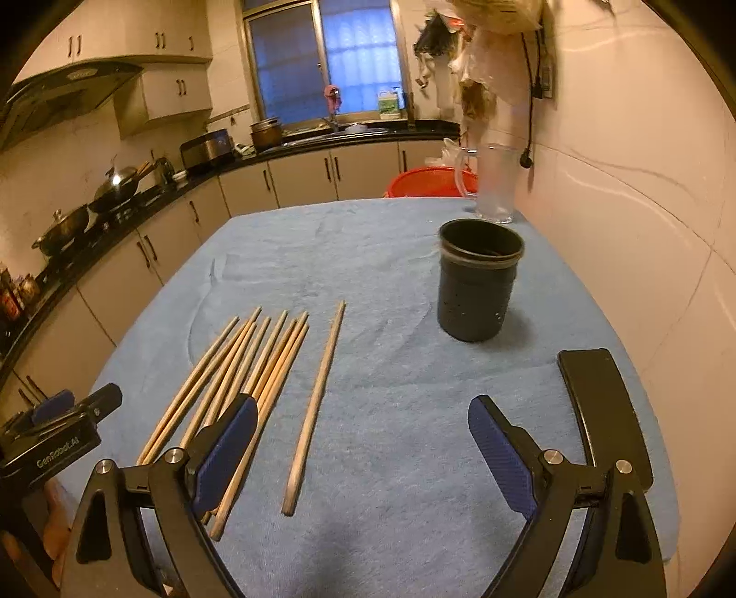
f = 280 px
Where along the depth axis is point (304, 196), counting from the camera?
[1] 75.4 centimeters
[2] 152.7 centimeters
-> [2] 152.7 centimeters
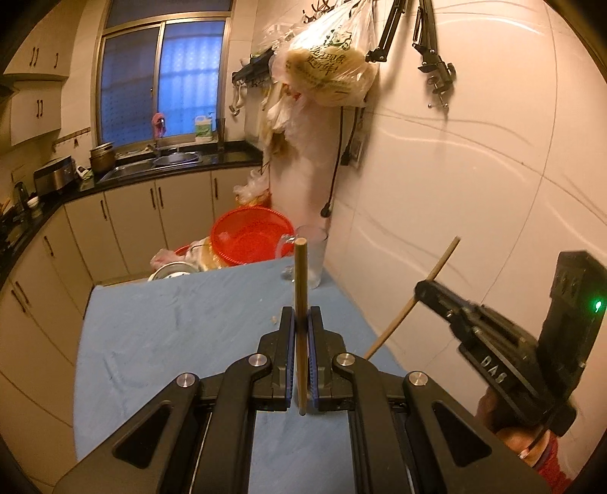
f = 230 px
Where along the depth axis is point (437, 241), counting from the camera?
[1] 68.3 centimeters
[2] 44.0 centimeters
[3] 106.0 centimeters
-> [2] 44.0 centimeters
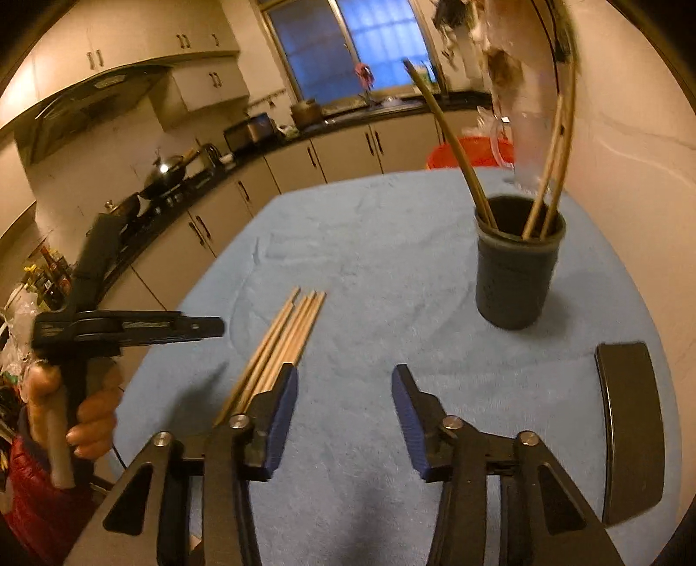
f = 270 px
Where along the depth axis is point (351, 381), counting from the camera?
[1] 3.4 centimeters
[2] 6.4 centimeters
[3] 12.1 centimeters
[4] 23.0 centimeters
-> [4] 23.0 centimeters
